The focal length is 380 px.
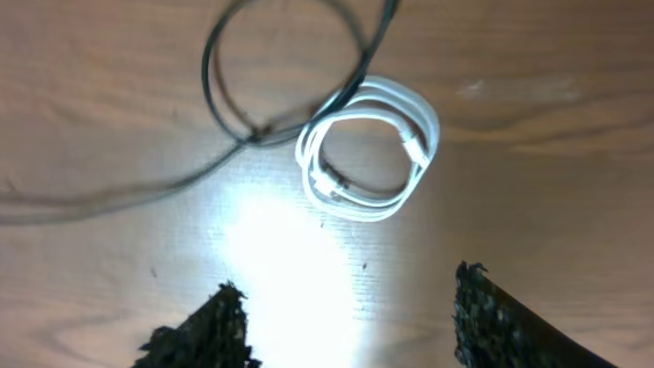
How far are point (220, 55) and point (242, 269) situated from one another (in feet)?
0.595

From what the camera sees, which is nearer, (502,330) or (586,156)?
(502,330)

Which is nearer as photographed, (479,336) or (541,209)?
(479,336)

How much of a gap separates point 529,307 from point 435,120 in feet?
0.634

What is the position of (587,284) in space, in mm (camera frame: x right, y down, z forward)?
(225, 88, 318)

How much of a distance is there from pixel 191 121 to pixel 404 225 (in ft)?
0.620

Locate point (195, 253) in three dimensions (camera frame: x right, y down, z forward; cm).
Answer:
(-11.4, 6.1, 33.5)

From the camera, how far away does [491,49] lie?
25.7cm

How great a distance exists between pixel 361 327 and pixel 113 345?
0.810ft

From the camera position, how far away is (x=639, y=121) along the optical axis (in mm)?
267

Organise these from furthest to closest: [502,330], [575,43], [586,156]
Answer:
[586,156] > [575,43] > [502,330]

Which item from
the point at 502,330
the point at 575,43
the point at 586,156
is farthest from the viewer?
the point at 586,156

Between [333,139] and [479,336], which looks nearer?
[479,336]

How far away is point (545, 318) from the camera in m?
0.334

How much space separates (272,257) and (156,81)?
0.551 feet

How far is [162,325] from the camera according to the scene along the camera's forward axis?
1.207ft

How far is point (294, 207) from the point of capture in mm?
312

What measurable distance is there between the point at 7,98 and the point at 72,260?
146 mm

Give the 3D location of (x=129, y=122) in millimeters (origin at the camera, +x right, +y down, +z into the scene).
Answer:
(-153, -48, 295)

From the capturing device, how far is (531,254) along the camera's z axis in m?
0.312

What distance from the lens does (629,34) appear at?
9.71 inches

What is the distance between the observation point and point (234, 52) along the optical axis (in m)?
0.271

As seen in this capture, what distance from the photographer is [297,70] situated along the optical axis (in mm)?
272
